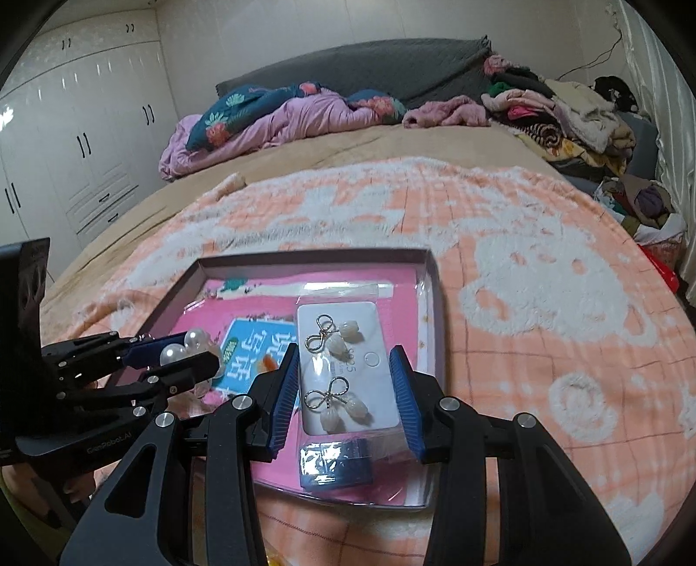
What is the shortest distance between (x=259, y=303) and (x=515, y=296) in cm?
27.4

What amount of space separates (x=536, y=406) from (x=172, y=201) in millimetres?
1183

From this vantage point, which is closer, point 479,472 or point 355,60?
point 479,472

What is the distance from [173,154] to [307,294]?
160.9 centimetres

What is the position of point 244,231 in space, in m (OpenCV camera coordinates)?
(-0.178, -0.096, 0.442)

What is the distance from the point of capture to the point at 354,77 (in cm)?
142.5

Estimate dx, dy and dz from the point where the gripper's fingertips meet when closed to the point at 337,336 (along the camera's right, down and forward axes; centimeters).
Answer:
(-0.5, -1.5, -1.4)

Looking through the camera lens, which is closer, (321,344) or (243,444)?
(243,444)

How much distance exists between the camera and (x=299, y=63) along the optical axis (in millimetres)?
1458

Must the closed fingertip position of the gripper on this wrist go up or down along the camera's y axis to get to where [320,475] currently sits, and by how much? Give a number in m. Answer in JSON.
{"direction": "down", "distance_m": 0.073}

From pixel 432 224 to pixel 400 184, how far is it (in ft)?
0.593

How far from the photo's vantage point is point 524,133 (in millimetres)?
959

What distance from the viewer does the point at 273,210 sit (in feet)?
1.647

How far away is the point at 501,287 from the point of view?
0.806 feet

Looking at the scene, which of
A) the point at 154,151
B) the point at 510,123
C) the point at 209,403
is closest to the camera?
the point at 209,403

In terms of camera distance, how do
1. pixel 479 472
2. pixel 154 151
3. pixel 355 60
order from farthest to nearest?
pixel 154 151 > pixel 355 60 > pixel 479 472

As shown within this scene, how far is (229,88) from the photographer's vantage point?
5.442 feet

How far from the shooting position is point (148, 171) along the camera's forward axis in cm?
186.0

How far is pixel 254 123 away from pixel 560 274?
1492 mm

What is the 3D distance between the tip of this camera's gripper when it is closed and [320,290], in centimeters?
16.5

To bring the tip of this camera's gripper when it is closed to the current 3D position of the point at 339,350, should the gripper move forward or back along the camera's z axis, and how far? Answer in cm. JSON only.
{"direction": "back", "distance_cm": 1.9}

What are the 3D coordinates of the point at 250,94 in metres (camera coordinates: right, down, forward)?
(-0.555, -1.112, 1.187)

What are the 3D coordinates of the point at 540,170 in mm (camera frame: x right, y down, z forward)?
(507, -299, 508)

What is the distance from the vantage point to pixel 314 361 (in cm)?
10.8

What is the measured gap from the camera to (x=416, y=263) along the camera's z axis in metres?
0.267

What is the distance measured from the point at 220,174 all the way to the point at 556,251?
47.08 inches

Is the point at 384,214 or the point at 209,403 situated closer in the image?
the point at 209,403
